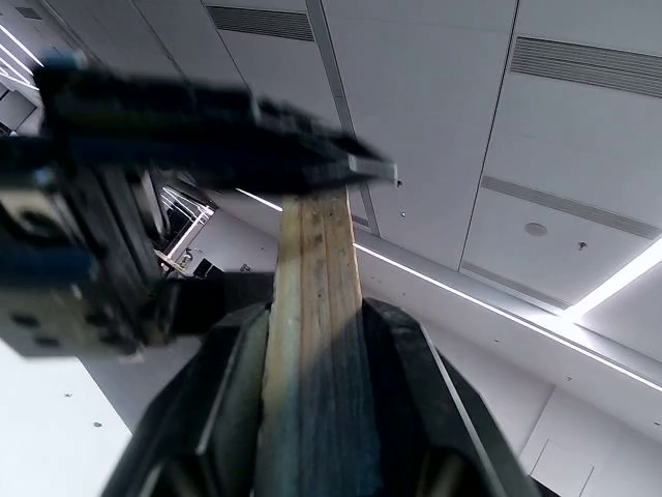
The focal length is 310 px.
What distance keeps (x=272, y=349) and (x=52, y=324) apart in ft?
0.238

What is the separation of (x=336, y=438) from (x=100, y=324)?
0.085 m

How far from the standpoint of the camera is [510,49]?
42.22 inches

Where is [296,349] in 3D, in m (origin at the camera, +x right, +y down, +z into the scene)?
(-0.009, 0.021, 0.085)

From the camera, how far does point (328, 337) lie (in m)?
0.088

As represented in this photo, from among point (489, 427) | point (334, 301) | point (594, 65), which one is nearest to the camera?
point (489, 427)

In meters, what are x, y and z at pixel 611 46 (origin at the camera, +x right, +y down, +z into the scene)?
(0.859, -0.678, 0.924)

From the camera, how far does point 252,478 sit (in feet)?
0.225

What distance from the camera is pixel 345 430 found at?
0.072m

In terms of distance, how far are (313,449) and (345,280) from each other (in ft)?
0.163

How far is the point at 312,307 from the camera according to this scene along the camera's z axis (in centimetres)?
9.5

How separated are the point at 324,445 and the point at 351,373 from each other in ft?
0.059

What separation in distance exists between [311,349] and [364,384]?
1.7 cm

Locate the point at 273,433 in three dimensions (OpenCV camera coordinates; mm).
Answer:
(-12, 37, 72)

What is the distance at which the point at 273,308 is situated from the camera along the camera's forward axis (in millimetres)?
95

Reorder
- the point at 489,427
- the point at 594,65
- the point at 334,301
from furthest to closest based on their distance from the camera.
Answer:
the point at 594,65
the point at 334,301
the point at 489,427

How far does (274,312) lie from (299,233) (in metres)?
0.031

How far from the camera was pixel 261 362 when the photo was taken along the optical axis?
80mm

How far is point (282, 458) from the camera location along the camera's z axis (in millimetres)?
69

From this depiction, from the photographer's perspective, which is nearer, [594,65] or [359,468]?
[359,468]

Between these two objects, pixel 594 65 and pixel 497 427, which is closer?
pixel 497 427

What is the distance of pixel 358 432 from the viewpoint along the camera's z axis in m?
0.072
